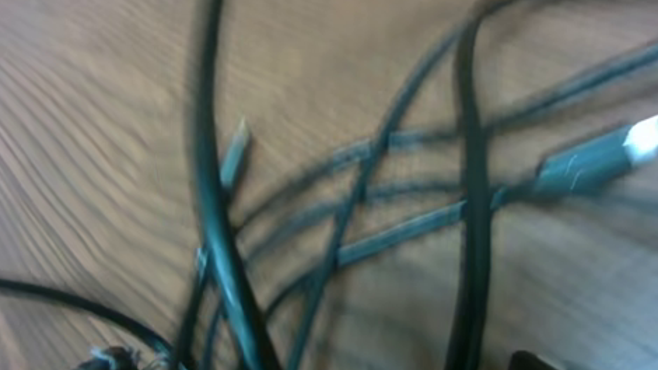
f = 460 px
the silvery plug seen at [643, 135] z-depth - 133 mm
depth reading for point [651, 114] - 135 mm
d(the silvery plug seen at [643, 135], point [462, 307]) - 73 mm
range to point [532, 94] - 151 mm
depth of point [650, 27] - 146 mm
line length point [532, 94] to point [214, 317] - 132 mm
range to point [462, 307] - 130 mm
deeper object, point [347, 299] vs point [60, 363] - point [60, 363]
